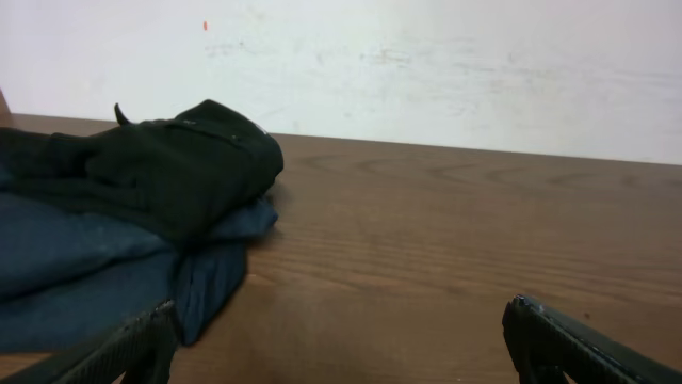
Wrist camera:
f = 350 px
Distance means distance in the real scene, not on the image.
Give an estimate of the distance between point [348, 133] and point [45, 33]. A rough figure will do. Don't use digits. Fifty centimetres
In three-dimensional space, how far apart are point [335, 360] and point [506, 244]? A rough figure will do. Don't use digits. Twenty-four centimetres
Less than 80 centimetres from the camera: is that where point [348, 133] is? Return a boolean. True
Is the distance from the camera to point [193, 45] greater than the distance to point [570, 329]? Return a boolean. True
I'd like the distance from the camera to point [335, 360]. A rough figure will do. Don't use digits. Twenty-six centimetres
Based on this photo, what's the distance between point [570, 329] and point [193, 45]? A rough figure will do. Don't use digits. Sixty centimetres
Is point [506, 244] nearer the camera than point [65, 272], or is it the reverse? Point [65, 272]
